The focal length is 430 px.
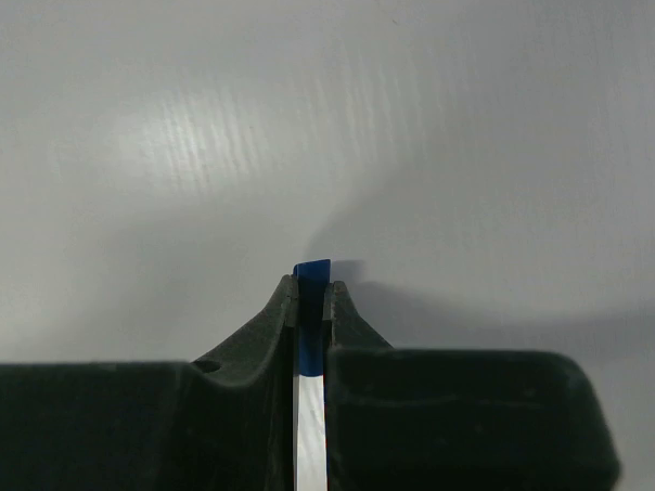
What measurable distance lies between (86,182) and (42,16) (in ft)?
0.238

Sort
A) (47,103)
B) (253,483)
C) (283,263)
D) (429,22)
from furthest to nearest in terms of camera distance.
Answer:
(47,103) > (283,263) > (429,22) > (253,483)

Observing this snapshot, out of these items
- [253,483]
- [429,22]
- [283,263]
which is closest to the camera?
[253,483]

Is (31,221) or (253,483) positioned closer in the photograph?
(253,483)

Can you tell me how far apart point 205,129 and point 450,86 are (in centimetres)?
9.3

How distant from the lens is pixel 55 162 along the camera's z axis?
189 mm

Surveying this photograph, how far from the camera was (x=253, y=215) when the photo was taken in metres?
0.166

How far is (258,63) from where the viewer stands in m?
0.157

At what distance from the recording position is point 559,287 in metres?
0.139

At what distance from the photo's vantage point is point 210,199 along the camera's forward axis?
0.170 meters

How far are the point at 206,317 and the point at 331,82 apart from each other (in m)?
0.105

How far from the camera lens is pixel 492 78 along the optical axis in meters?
0.136

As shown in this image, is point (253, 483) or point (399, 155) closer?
point (253, 483)

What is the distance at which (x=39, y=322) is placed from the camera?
20.3 cm

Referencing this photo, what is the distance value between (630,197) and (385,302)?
3.39 inches

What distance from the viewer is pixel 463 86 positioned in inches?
5.47

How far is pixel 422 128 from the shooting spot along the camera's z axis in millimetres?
144

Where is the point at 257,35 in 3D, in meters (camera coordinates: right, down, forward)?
(-0.026, -0.078, 0.156)

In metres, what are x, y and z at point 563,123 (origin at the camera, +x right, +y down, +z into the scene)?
(0.075, -0.039, 0.132)

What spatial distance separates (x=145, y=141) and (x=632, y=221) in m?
0.180

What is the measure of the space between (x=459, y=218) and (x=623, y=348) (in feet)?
0.221

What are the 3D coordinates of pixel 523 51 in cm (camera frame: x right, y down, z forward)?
(6.3, -6.2, 13.3)

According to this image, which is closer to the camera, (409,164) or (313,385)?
(409,164)
